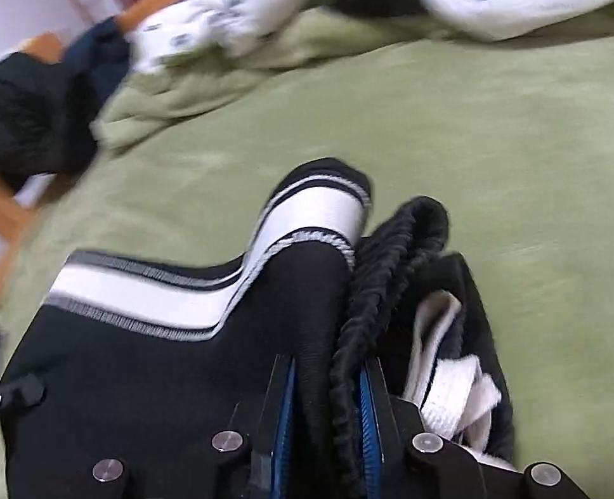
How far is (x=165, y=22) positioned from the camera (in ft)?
2.562

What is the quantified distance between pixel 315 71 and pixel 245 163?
209 millimetres

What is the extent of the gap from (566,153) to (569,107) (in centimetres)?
7.0

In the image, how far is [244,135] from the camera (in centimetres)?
53.3

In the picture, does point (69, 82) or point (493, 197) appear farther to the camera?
point (69, 82)

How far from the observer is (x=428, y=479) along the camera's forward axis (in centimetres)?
6.6

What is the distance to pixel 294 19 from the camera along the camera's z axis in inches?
21.32

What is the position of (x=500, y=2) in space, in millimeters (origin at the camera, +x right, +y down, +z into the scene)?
(223, -297, 354)

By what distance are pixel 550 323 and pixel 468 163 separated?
0.160m

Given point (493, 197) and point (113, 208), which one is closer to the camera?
point (493, 197)

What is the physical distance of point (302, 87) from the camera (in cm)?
54.6

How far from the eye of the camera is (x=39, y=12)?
4.528ft

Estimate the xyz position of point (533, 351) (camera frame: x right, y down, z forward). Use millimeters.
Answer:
(132, 59, 196)

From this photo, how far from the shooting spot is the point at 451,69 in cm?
41.2

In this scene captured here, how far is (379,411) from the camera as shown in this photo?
0.290ft

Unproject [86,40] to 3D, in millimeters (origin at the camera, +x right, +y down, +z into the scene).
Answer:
(-604, -573, 830)

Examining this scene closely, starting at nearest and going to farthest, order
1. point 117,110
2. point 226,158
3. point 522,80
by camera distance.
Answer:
1. point 522,80
2. point 226,158
3. point 117,110

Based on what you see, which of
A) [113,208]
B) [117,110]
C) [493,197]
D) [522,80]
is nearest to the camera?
[493,197]

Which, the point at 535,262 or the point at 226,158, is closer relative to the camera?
the point at 535,262

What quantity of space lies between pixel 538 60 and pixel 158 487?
49.5 centimetres

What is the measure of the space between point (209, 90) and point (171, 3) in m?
0.409

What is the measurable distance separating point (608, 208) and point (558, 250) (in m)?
0.057

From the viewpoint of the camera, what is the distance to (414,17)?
18.36 inches
